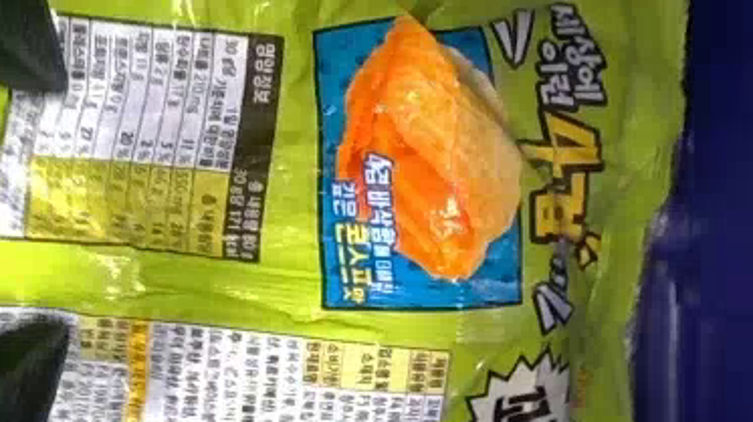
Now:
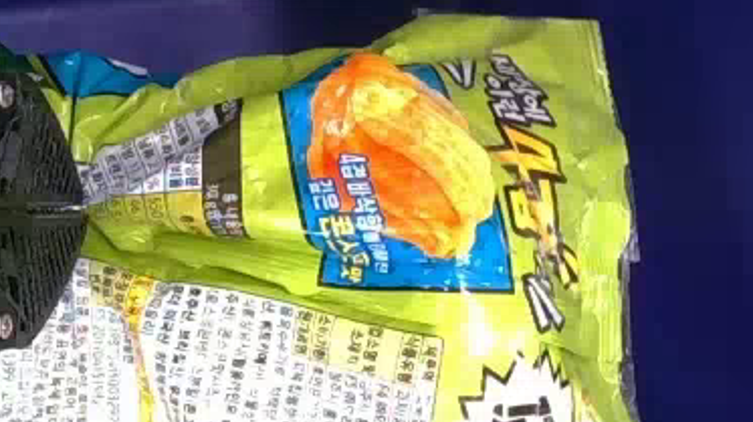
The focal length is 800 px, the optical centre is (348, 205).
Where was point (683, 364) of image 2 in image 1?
out of view
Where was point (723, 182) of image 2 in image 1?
out of view
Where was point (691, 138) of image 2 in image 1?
out of view
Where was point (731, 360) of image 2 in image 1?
out of view
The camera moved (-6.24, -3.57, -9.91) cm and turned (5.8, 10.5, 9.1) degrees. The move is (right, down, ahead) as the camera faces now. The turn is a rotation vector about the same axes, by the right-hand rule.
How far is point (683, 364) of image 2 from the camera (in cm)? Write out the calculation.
In image 1: out of view, so can't triangulate
Depth by eye ≈ 31.1 cm
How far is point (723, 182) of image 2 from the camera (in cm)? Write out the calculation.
In image 1: out of view, so can't triangulate
Depth by eye ≈ 28.0 cm
